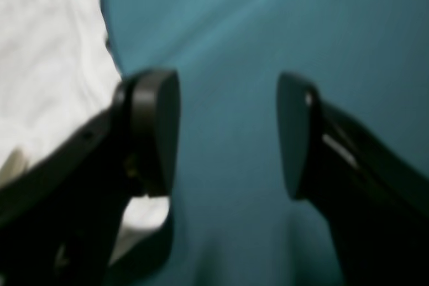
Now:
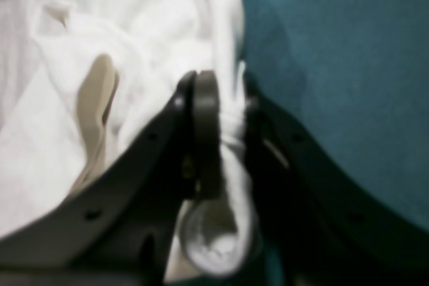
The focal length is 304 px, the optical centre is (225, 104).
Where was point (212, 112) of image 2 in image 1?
moved
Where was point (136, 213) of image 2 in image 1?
on the gripper
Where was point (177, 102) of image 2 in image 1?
on the gripper
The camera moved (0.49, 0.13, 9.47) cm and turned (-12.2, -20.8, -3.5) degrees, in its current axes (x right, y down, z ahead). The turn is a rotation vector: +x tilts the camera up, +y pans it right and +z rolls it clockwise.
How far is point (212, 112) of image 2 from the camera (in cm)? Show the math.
Same point in image 1: it moved, so can't triangulate
Depth by eye ≈ 9.2 cm
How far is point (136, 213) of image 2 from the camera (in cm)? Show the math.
Same point in image 1: it moves with the camera, so can't triangulate
Depth by eye ≈ 6.2 cm
